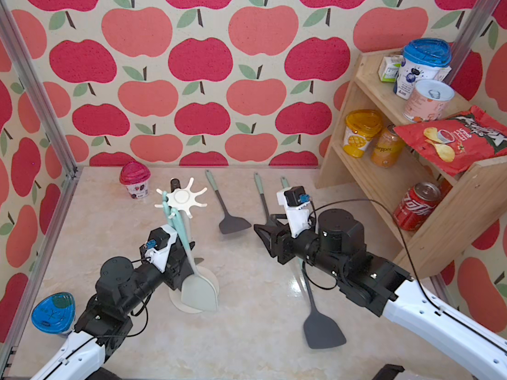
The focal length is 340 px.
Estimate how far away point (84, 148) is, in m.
1.209
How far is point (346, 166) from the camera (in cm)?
96.0
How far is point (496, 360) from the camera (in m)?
0.427
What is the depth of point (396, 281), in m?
0.523
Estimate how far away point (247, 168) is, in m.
1.247
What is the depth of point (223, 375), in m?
0.802
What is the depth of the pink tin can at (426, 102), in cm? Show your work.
Endpoints: (413, 122), (440, 82)
Real size ≈ 10.0 cm
Size in pixels = √((440 - 413)² + (122 - 82)²) = 48 px
Depth = focal length · real size / size in pixels = 340 · 10.0 / 48 = 70.8 cm
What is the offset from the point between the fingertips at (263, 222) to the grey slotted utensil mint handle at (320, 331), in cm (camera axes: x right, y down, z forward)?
17.1, 29.7, 14.8
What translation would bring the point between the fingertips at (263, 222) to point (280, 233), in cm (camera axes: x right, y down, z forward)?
2.0, 1.5, -8.6
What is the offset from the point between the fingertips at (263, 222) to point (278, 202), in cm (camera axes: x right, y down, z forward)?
1.6, -4.4, -9.1
